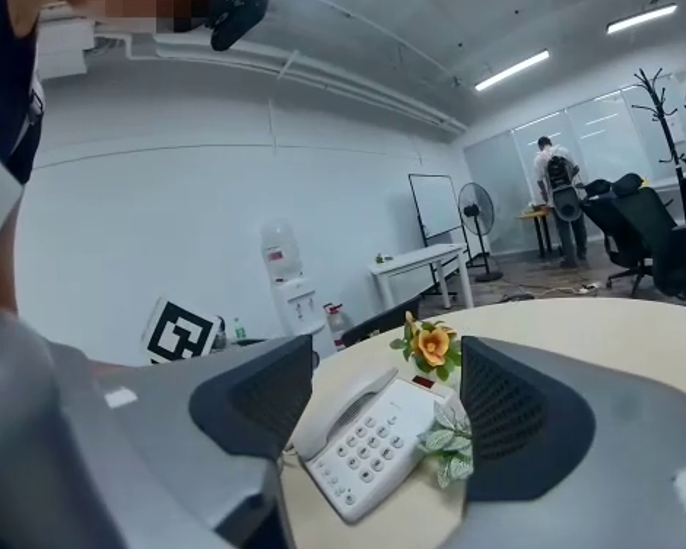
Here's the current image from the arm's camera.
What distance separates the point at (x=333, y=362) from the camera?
Maybe 2.0 feet.

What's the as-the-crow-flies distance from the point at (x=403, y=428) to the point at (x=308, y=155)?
Just about 7.9 feet.

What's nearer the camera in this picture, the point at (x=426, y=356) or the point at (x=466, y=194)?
The point at (x=426, y=356) is closest.

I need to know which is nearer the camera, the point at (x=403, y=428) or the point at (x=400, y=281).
The point at (x=403, y=428) is nearer.

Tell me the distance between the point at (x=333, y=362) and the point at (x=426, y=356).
~1.2 feet

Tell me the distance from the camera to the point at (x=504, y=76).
The depth is 5.8 feet.

